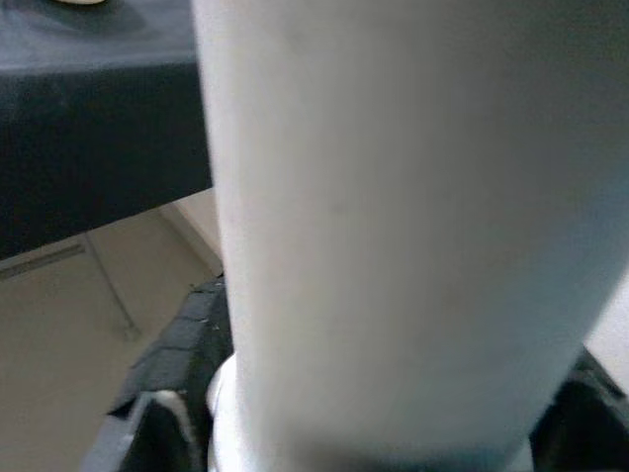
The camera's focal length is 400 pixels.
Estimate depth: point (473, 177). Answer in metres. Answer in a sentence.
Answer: The range from the camera to point (473, 177) is 0.041 m.
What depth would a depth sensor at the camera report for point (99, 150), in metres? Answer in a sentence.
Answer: The estimated depth of point (99, 150) from the camera is 0.237 m.
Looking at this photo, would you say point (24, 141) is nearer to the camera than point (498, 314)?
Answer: Nope
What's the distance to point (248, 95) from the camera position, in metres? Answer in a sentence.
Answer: The camera depth at point (248, 95) is 0.043 m.
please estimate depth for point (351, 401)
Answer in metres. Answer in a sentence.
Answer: Looking through the camera, point (351, 401) is about 0.057 m away.
